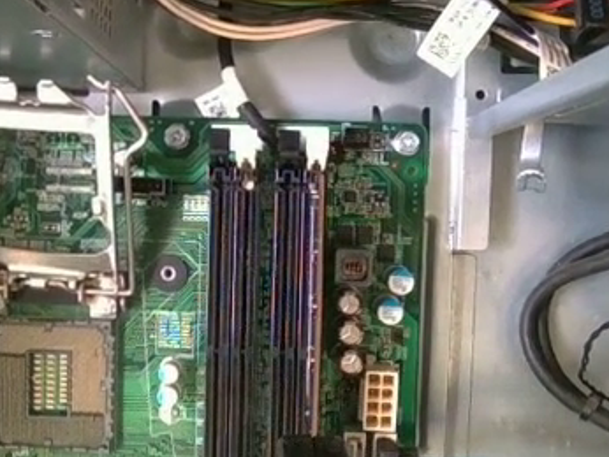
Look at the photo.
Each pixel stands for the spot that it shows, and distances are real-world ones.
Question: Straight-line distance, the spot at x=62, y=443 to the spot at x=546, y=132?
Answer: roughly 19.0cm

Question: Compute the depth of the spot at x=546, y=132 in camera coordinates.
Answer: roughly 23.9cm

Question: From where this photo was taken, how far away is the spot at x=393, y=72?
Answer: roughly 23.2cm

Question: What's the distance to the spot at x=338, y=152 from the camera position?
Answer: roughly 22.1cm

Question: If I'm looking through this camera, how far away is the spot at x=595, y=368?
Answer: roughly 24.2cm

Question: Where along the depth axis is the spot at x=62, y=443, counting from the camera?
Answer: roughly 21.9cm

